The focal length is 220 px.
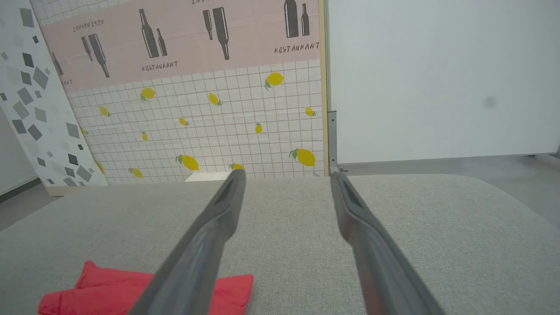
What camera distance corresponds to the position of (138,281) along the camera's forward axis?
26.0 cm

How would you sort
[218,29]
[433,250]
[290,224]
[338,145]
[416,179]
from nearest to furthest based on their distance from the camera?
[433,250]
[290,224]
[416,179]
[218,29]
[338,145]

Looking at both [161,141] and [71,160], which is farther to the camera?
[71,160]

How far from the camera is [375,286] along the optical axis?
6.1cm

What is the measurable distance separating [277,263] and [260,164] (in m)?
0.78

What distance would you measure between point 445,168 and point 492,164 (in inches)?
9.27

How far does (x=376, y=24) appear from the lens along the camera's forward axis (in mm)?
921

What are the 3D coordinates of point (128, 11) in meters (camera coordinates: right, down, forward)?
(-0.618, -0.592, 0.847)

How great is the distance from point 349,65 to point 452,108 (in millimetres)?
529

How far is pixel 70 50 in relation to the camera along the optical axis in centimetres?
94.4

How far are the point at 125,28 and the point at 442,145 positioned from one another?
155.8 cm

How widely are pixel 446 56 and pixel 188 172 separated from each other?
133.3cm

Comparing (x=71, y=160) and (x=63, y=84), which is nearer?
(x=63, y=84)

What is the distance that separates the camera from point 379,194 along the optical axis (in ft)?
1.32

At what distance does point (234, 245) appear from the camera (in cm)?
31.6

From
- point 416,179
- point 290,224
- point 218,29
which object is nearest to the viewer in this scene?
point 290,224

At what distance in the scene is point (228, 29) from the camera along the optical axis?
83.6 centimetres

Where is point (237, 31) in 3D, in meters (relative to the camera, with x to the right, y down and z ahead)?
(-0.170, -0.488, 0.836)

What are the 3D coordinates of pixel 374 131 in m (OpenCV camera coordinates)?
(0.476, -0.131, 1.100)

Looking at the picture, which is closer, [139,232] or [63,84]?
[139,232]

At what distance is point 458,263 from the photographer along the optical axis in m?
0.25

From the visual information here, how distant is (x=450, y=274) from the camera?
0.24 m

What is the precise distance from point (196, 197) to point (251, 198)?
125mm
